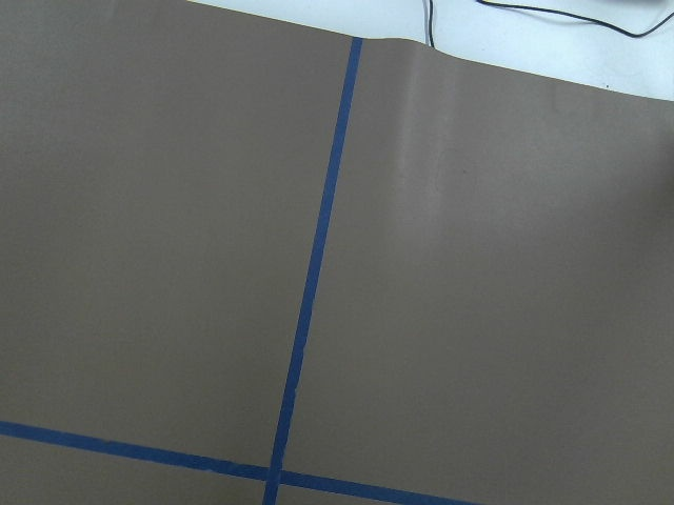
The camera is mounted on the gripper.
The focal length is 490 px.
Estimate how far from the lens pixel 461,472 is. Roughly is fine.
40 cm
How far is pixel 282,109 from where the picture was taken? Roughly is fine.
45 cm
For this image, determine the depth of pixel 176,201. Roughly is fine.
42 cm
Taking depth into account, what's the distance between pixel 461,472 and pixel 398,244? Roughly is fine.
20 cm
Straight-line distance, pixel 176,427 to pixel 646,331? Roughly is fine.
41 cm
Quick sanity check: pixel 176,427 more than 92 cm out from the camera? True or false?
false
